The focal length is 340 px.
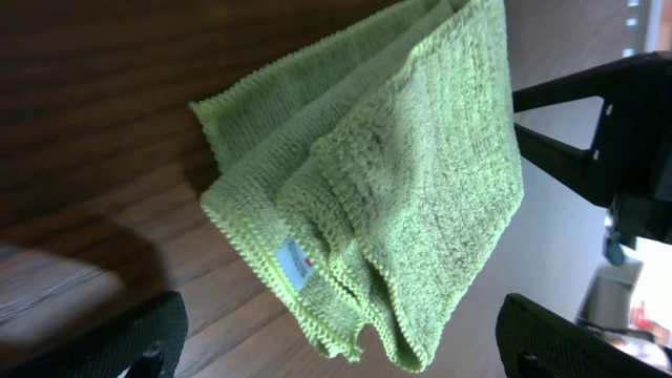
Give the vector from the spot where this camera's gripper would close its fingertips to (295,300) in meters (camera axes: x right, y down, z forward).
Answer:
(-0.013, 0.003, 0.018)

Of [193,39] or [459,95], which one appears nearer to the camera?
[193,39]

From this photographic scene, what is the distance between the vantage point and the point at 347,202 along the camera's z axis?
10.0 cm

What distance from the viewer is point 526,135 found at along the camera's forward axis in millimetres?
176

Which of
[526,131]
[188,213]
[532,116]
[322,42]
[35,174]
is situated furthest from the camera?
[532,116]

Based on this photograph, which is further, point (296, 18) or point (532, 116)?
point (532, 116)

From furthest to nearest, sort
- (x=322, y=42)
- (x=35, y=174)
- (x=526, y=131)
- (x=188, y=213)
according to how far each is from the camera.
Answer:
(x=526, y=131) → (x=322, y=42) → (x=188, y=213) → (x=35, y=174)

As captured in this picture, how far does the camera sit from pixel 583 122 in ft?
1.439

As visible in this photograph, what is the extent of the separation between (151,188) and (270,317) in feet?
0.220

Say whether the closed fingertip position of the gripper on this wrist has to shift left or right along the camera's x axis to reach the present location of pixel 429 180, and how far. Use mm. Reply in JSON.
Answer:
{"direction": "right", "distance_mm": 36}

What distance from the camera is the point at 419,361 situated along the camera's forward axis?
0.134 m

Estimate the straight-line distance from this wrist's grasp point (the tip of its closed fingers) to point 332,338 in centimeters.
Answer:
3.6

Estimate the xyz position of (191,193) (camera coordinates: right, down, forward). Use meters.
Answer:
(-0.045, 0.001, 0.105)

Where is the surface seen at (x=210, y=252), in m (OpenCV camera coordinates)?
(-0.042, 0.021, 0.112)

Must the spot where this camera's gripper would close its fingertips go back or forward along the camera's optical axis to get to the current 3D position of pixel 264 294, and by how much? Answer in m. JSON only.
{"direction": "forward", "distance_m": 0.033}

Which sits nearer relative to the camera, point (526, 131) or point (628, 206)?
point (628, 206)

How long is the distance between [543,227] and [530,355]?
353mm

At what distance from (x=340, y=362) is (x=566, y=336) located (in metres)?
0.120

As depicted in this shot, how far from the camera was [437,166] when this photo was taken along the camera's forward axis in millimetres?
132

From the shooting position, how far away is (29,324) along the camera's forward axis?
0.269ft

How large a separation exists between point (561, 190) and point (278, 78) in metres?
0.417

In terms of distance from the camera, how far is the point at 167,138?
9.7 cm

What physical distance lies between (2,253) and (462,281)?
15.2 cm

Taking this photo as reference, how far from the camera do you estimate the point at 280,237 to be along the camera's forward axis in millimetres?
102

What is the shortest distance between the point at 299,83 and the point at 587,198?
145mm

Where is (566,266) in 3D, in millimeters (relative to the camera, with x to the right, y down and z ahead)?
(337, 113, 498)

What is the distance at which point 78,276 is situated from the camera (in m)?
0.087
